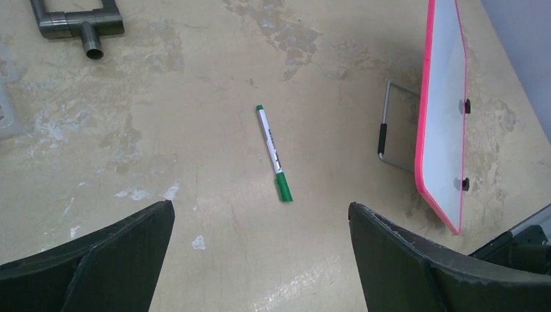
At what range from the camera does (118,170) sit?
0.343m

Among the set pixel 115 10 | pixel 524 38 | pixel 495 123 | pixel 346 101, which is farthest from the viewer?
pixel 524 38

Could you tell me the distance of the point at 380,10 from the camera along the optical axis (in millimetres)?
566

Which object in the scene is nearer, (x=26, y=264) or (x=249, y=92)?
(x=26, y=264)

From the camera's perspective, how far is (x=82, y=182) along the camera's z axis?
327mm

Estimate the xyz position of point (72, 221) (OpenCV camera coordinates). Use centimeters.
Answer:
(-22.0, 7.1, 31.5)

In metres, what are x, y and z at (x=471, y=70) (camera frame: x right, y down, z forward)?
(0.413, -0.178, 0.615)

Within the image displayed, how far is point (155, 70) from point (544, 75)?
788 mm

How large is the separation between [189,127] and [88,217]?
15.4 cm

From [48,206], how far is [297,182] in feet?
0.964

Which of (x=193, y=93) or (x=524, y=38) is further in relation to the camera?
(x=524, y=38)

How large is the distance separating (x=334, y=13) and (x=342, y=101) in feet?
0.559

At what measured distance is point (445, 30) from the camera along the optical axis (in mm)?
378

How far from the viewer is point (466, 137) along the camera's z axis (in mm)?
559

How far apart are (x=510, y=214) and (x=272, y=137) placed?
48.7 cm

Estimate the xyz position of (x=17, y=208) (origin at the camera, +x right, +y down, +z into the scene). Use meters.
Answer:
(-0.268, 0.054, 0.301)

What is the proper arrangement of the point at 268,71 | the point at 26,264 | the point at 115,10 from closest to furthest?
the point at 26,264, the point at 115,10, the point at 268,71

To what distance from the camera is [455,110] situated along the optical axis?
1.439ft

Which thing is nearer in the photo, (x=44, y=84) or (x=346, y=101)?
(x=44, y=84)

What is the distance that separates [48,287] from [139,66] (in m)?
0.370

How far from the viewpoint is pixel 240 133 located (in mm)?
406

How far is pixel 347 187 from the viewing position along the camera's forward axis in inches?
17.42

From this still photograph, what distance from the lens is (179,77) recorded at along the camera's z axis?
39.7cm
